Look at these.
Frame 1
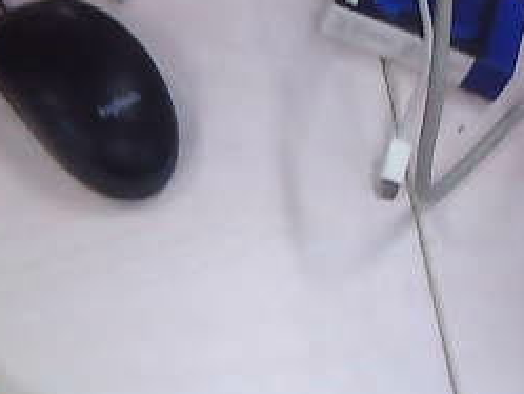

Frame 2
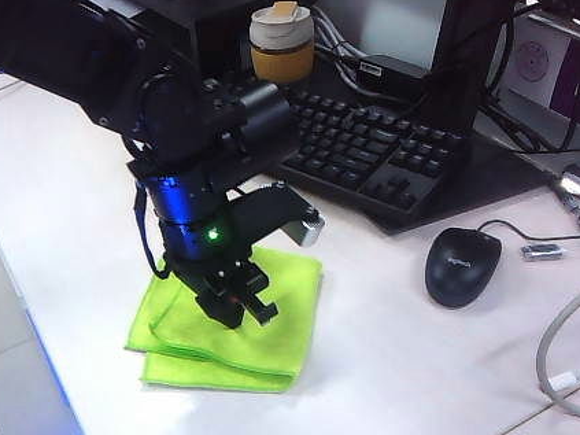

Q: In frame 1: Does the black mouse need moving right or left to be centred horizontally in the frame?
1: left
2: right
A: 2
